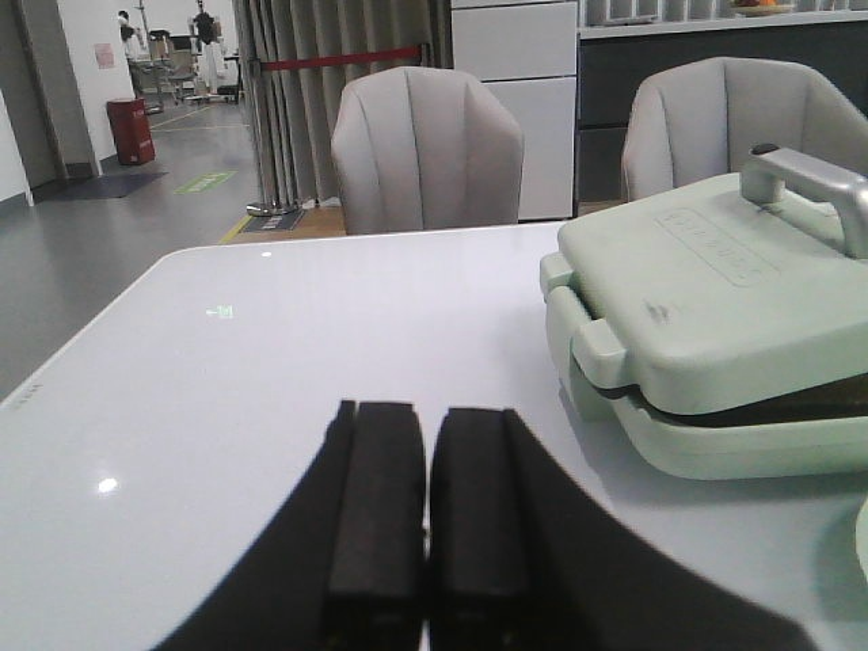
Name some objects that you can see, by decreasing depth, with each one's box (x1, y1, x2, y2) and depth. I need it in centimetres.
beige chair: [332, 66, 524, 235], 170.2 cm
beige chair: [621, 57, 868, 201], 131.4 cm
light green toolbox: [541, 145, 868, 479], 35.0 cm

